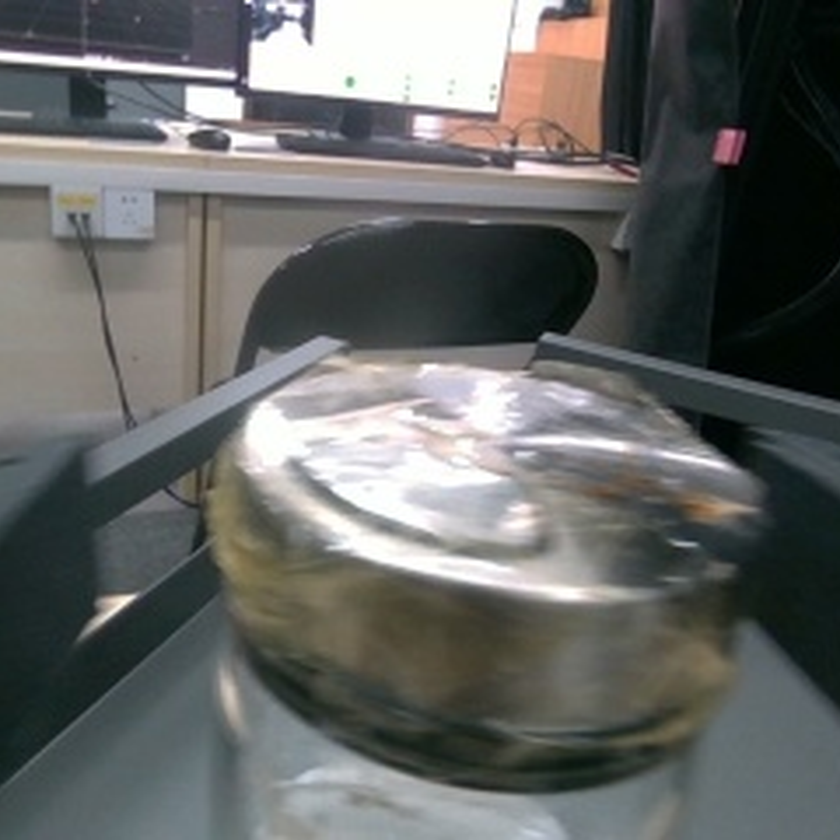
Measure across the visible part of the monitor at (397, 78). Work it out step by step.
Real size ≈ 59.2 cm
Opposite edges: (239, 78), (502, 78)
Size in the image = 502 - 239 = 263 px
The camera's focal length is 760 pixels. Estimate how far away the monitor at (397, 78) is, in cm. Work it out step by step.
Distance = focal length · real size / size in the image = 760 · 59.2 / 263 = 171.1 cm
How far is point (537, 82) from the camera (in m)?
2.23
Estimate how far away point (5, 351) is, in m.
1.39
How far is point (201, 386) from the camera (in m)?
1.53
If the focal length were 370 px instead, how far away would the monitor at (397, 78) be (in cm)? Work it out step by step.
Distance = focal length · real size / size in the image = 370 · 59.2 / 263 = 83.3 cm
